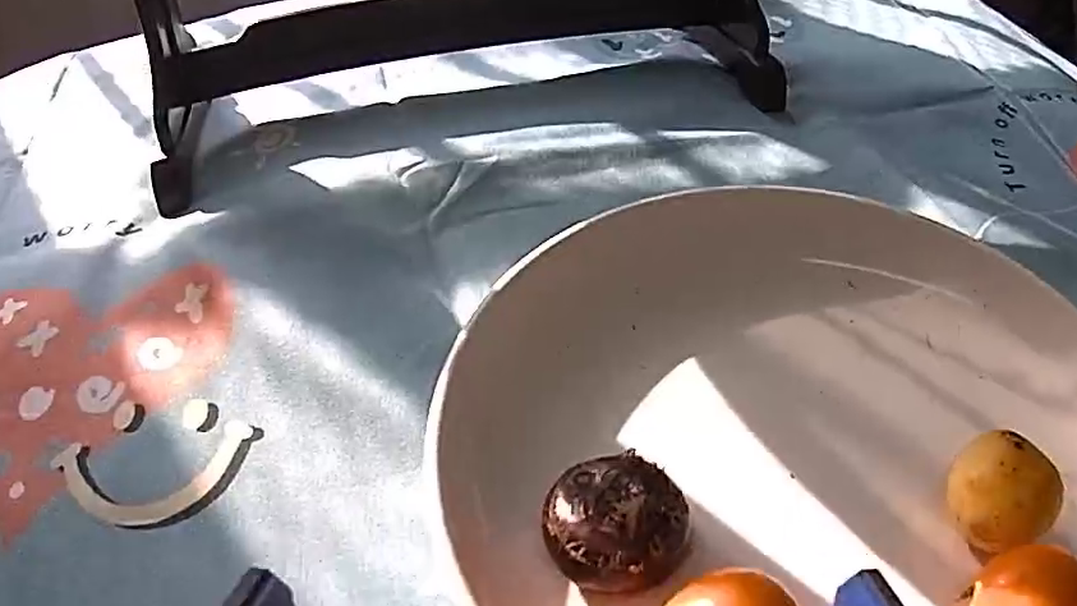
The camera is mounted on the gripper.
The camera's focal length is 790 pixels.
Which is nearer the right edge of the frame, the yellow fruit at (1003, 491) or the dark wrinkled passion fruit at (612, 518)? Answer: the yellow fruit
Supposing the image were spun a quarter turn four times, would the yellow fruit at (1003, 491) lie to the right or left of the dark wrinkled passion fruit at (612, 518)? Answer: right
